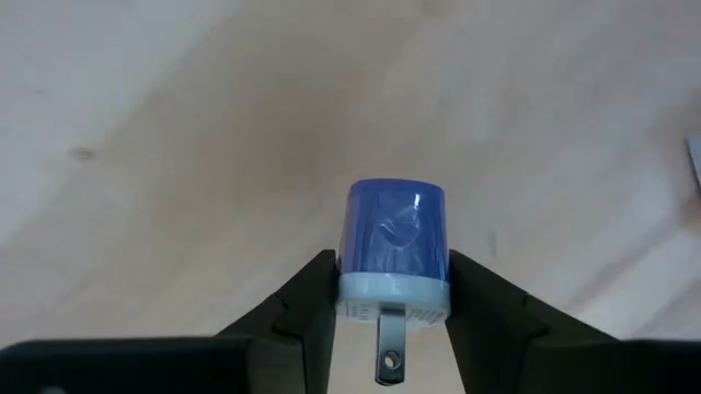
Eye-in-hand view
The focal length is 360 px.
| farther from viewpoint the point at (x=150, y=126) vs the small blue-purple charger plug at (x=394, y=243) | The point at (x=150, y=126) |
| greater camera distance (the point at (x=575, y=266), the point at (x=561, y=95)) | The point at (x=575, y=266) |
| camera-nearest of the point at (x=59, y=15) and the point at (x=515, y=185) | The point at (x=59, y=15) |
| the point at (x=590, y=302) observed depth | 163 mm |
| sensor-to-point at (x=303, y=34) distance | 107 mm |
